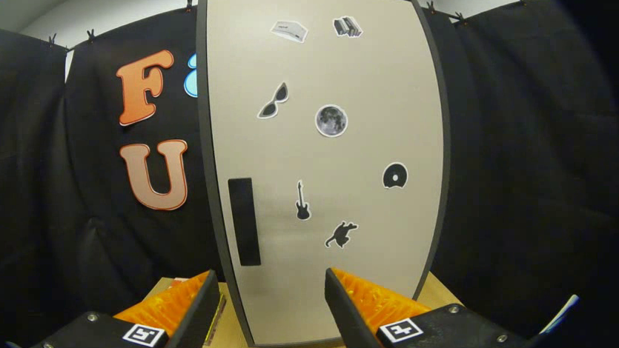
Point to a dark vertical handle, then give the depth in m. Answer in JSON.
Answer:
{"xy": [244, 222], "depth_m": 0.292}

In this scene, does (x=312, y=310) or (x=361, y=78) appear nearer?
(x=361, y=78)

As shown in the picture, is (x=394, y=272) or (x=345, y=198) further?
(x=394, y=272)

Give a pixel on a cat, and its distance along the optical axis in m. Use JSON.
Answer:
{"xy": [340, 235], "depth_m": 0.347}

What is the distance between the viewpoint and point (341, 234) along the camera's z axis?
0.347 metres

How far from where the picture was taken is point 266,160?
308 millimetres

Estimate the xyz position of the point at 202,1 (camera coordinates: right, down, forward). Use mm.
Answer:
(-147, -304, 250)

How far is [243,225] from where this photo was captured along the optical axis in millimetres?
292

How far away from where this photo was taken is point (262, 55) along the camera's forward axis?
0.281 meters

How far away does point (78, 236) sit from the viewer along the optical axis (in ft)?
1.986

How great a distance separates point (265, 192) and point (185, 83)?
0.674 m

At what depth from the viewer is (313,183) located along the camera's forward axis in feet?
1.064

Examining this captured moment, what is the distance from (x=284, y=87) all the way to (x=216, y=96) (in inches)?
3.52

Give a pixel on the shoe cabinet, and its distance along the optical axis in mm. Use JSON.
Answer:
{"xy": [325, 157], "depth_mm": 320}

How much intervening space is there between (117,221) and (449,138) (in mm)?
1127

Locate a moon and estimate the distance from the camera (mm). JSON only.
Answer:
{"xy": [332, 121], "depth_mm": 312}

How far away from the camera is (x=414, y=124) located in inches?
13.08

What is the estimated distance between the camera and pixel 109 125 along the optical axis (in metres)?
0.682

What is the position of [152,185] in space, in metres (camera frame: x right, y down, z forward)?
(-0.569, 0.049, 0.752)

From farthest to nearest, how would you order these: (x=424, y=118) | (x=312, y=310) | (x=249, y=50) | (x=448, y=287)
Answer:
(x=448, y=287) > (x=312, y=310) > (x=424, y=118) > (x=249, y=50)

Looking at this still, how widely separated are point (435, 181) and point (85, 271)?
3.977 feet

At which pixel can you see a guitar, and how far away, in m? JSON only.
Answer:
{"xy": [300, 203], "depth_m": 0.327}
